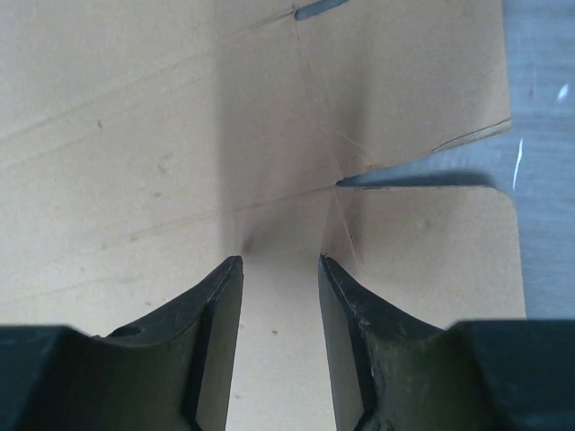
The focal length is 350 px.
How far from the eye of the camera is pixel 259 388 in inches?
7.69

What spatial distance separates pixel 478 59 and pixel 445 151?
0.030 meters

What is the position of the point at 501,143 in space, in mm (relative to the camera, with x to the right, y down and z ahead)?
(74, -26, 118)

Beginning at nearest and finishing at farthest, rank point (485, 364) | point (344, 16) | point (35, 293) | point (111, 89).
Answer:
point (485, 364) → point (344, 16) → point (111, 89) → point (35, 293)

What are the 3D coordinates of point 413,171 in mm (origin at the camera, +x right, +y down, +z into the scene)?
(47, -18, 127)

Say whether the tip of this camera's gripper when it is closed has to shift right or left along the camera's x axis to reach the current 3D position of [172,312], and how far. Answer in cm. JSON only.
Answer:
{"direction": "left", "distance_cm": 2.5}

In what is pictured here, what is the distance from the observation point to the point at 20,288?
0.632ft

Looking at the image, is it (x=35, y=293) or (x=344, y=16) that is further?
(x=35, y=293)

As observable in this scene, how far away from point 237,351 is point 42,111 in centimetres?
14.2

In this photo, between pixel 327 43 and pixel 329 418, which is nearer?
pixel 327 43

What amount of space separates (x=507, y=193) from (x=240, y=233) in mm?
103

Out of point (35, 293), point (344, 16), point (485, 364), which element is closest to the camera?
point (485, 364)

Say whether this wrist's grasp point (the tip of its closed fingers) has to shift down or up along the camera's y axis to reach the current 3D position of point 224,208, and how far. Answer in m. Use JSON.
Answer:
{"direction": "up", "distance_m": 0.022}

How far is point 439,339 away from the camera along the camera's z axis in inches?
1.56

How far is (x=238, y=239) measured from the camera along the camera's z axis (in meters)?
0.153

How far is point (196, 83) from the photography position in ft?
0.414

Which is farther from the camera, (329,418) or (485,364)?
(329,418)

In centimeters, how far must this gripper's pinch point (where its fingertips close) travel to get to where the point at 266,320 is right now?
3.9

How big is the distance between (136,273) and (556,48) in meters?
0.185

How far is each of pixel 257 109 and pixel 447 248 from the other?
9.1 centimetres

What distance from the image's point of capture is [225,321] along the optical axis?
0.342ft

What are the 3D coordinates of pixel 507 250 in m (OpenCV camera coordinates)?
(0.087, 0.012, 0.135)

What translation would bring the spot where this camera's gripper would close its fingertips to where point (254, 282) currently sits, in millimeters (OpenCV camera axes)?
(-11, 11, 13)

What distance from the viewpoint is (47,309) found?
197mm

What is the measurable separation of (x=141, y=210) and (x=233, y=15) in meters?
0.088

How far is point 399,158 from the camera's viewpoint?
4.96 inches

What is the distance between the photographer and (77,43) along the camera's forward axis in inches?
5.00
